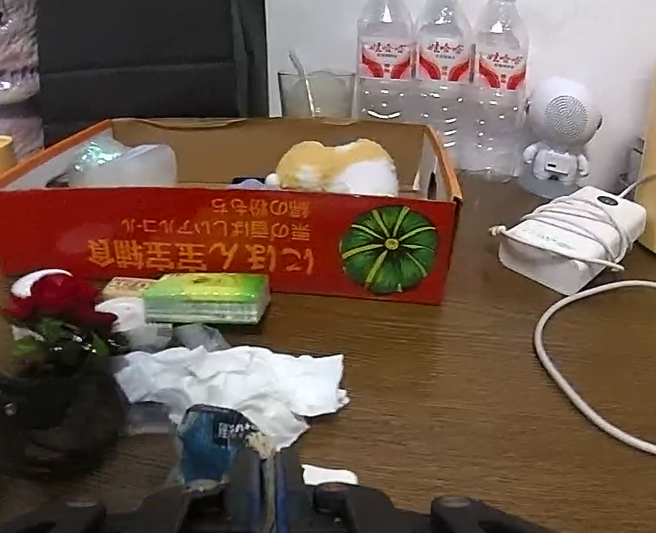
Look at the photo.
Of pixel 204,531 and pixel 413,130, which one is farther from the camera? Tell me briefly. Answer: Comparing pixel 413,130 with pixel 204,531, the object at greater depth is pixel 413,130.
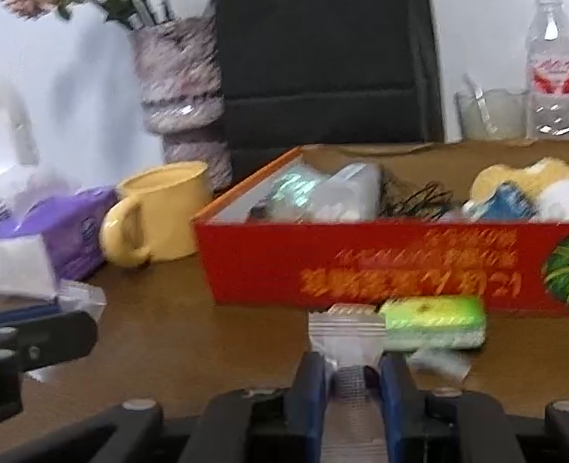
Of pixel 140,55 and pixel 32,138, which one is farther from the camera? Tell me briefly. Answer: Comparing pixel 32,138 with pixel 140,55, the object at greater depth is pixel 140,55.
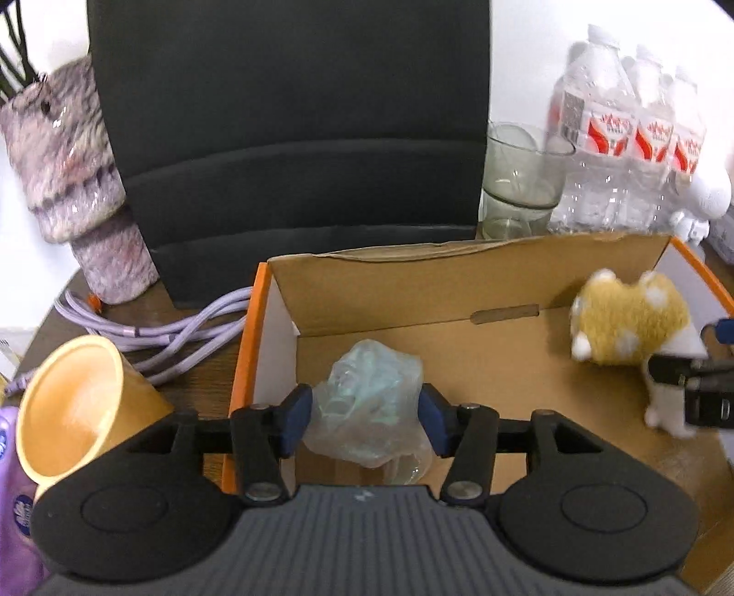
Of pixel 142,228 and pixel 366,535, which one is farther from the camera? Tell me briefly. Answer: Comparing pixel 366,535 with pixel 142,228, the object at greater depth is pixel 142,228.
